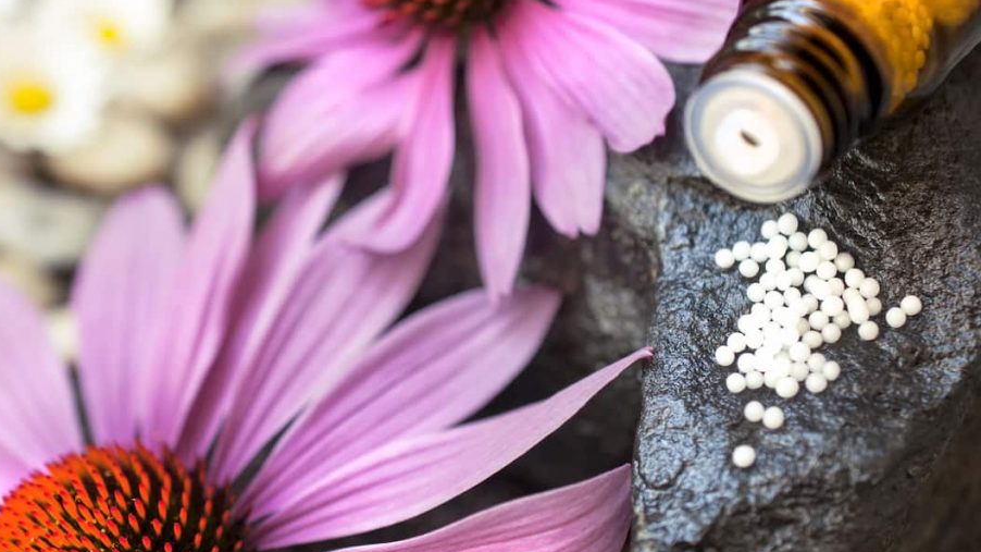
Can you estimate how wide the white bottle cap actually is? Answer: The span of the white bottle cap from edge to edge is 1.5 centimetres.
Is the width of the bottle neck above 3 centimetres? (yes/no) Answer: No.
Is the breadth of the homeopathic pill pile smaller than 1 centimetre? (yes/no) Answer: No.
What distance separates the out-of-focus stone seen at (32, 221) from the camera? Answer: From the viewpoint of this photo, the out-of-focus stone seen at (32, 221) is 32.7 centimetres away.
